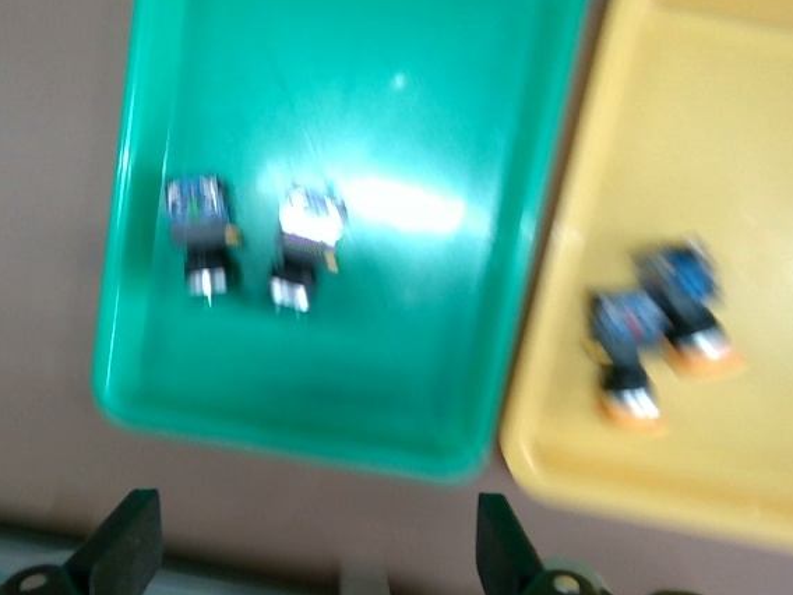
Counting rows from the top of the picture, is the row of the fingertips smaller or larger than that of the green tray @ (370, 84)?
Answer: larger
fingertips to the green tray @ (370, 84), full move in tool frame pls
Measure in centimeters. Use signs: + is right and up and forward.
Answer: [+1.9, +17.8, +19.0]
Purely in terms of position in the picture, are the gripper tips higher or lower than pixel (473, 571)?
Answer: higher
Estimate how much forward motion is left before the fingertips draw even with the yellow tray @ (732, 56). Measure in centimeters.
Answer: 18.5
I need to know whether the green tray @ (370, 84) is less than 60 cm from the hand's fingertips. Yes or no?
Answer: yes
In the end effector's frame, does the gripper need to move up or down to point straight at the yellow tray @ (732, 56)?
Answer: up
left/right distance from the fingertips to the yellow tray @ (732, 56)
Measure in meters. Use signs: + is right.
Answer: +0.241
